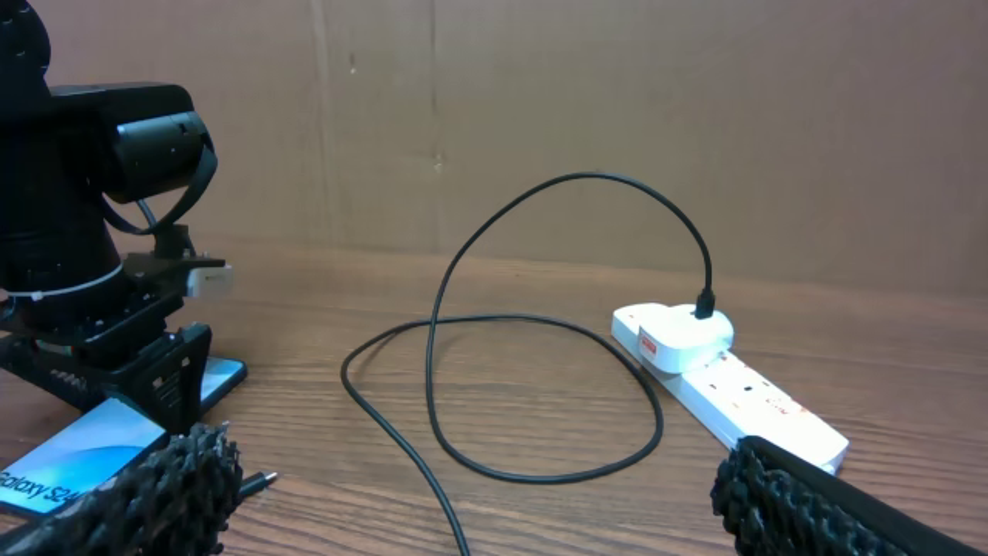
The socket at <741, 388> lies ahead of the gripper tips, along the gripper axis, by 22.4 centimetres.
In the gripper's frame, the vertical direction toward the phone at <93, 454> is down.
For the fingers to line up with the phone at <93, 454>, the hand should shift 26.1 centimetres left.
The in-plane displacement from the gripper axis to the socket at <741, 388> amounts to 18.1 centimetres right and 15.3 centimetres down.
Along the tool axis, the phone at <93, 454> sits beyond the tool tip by 17.4 centimetres.
